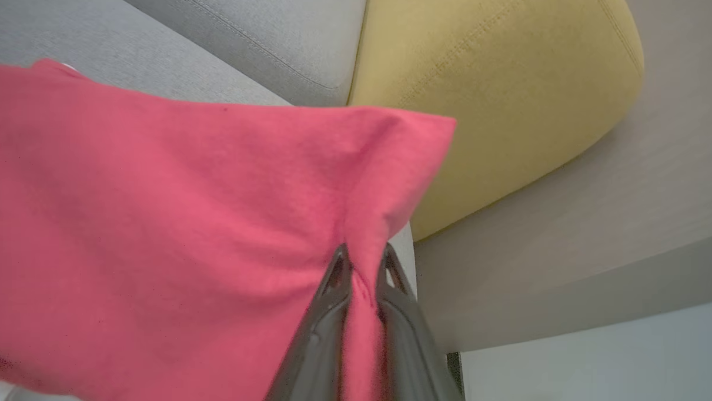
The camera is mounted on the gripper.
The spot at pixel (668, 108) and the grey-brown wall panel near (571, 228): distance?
20.8 centimetres.

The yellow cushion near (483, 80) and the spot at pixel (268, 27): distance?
32.5 centimetres.

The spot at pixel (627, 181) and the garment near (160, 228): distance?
53.3 centimetres.

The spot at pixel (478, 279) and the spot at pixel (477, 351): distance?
24.5 centimetres.

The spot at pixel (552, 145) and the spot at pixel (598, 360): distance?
38.6 centimetres.

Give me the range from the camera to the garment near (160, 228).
11.3 centimetres.

